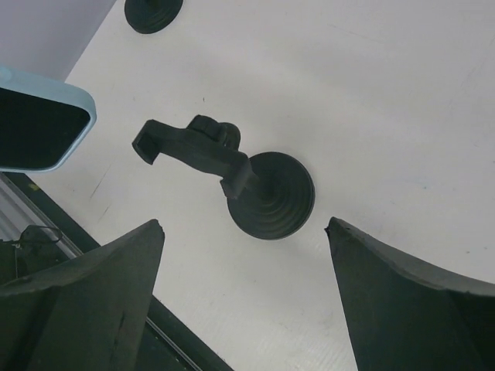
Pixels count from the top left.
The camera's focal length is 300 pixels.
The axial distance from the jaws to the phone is 1.4 inches.
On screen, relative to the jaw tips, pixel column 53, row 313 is lower.
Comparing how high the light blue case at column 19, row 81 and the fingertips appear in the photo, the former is higher.
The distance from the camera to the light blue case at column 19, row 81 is 4.9 inches.
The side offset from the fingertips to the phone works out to 3.7 inches to the left.
